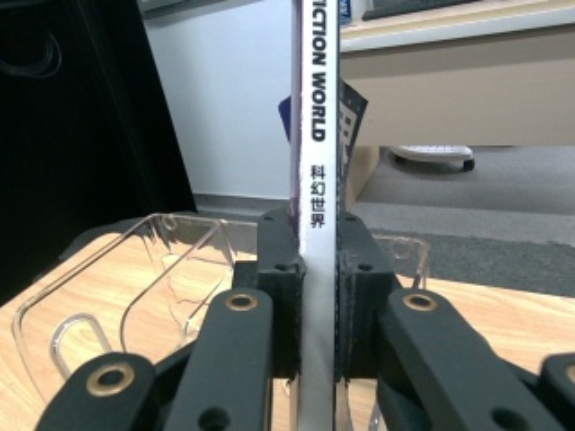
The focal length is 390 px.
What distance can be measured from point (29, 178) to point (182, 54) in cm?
78.3

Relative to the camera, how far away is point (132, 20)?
1444 millimetres

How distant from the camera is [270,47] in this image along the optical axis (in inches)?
57.49

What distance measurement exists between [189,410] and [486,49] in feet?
4.479

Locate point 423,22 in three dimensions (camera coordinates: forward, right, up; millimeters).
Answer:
(1265, 435, 621)

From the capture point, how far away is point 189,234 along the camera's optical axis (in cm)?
33.4

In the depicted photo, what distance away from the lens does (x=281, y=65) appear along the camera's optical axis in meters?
1.476

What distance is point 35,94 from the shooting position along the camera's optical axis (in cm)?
138.1

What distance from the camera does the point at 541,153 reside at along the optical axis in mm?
1847

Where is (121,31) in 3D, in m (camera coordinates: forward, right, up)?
(1.455, -0.634, 0.702)

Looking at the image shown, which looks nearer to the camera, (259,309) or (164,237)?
(259,309)

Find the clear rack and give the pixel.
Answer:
(135, 288)

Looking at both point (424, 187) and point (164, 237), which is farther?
point (424, 187)

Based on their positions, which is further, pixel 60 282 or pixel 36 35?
pixel 36 35

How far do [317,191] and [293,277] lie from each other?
0.020m

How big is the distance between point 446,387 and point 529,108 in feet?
4.539

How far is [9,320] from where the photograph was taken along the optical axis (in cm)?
48.0

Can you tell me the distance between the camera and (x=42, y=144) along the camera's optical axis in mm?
1425
